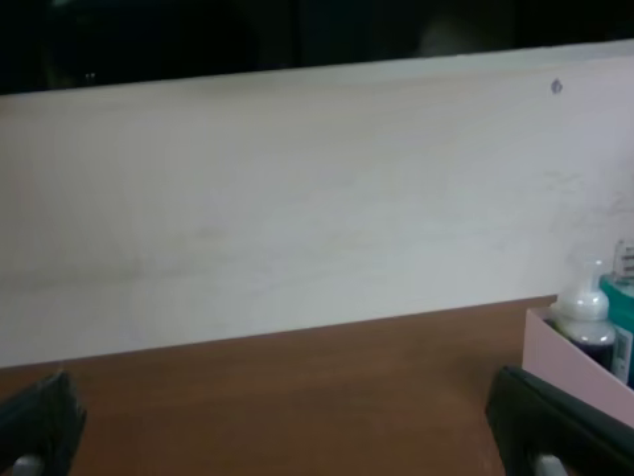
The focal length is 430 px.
Operator: whats the distance gripper tips -> the container @ (572,360)
Tell me briefly.
Robot: It's 41.6 centimetres.
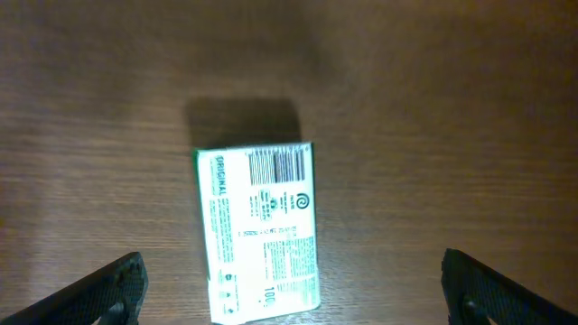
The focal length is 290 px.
Operator: whats the distance gripper tips -> the green packet
Tell me briefly.
Robot: It's 4.6 centimetres.
